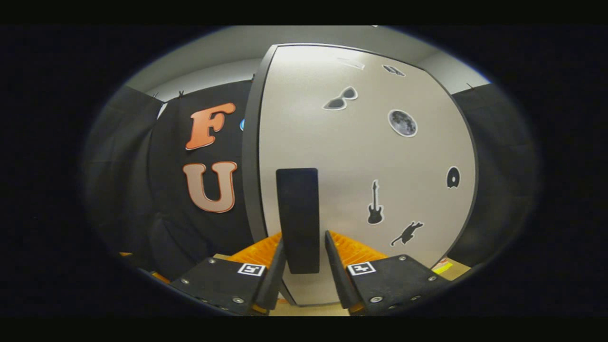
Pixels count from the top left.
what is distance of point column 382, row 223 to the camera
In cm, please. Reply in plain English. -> Along the camera's viewing axis, point column 382, row 223 is 15.5 cm out.
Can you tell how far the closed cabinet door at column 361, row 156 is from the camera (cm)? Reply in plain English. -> The closed cabinet door at column 361, row 156 appears at a camera distance of 16.3 cm.
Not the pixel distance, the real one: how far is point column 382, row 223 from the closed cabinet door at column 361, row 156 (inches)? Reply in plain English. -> The distance of point column 382, row 223 from the closed cabinet door at column 361, row 156 is about 3.7 in.
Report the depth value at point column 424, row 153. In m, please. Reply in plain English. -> Point column 424, row 153 has a depth from the camera of 0.162 m.
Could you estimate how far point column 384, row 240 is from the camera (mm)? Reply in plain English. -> Along the camera's viewing axis, point column 384, row 240 is 155 mm out.
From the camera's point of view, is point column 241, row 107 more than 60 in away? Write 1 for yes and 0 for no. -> 0
